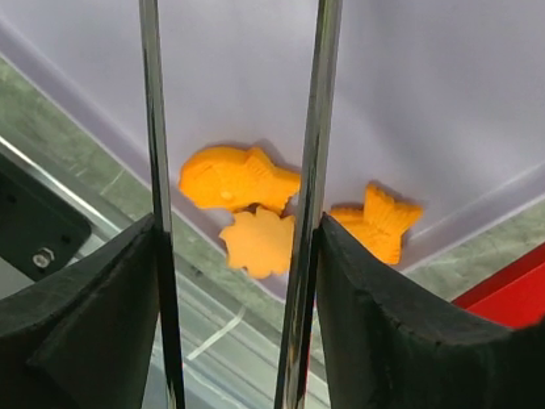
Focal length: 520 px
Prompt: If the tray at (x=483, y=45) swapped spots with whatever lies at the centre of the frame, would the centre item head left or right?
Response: right

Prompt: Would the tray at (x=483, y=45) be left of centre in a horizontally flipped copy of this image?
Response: yes

